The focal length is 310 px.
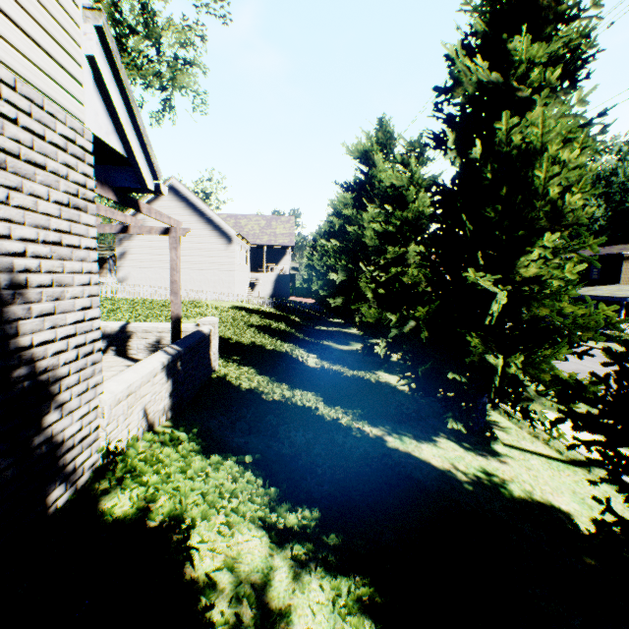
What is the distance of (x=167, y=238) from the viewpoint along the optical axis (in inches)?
1093

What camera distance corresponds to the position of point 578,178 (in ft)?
19.2

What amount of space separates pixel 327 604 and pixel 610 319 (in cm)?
680

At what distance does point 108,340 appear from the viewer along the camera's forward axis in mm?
7984

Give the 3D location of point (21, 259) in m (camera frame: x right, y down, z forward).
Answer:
(-2.18, -0.40, 2.33)

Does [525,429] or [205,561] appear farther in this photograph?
[525,429]

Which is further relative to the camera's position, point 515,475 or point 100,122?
point 515,475

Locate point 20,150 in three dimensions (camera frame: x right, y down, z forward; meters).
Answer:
(-2.15, -1.20, 2.30)

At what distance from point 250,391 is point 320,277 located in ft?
70.5

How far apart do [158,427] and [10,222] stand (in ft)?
11.4

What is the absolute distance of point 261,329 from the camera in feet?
57.3

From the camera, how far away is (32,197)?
2.42m

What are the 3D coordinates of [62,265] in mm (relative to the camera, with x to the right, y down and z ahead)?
(-2209, -426, 2756)

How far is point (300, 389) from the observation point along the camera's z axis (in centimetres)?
863

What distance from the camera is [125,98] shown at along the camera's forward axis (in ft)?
11.3

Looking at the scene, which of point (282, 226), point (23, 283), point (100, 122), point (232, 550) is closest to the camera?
point (23, 283)

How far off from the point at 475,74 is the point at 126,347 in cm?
977

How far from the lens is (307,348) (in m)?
14.4

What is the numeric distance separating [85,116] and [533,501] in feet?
26.0

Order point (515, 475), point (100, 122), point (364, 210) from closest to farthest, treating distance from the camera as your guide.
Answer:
point (100, 122) → point (515, 475) → point (364, 210)

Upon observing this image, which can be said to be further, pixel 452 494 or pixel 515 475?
pixel 515 475

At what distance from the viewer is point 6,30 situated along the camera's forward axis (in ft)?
7.11

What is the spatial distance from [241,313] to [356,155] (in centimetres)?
1203
